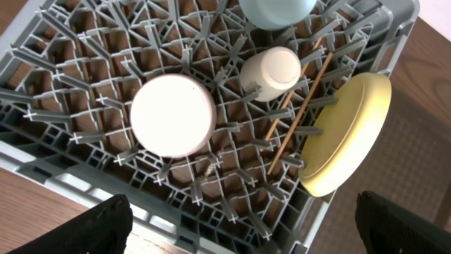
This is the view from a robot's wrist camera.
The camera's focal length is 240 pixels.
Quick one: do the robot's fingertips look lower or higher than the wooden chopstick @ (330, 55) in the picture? Lower
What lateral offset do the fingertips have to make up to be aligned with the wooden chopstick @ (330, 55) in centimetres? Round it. 16 cm right
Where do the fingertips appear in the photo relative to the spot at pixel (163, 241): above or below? Above
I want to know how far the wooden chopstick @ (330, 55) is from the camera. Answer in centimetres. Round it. Roughly 43 cm
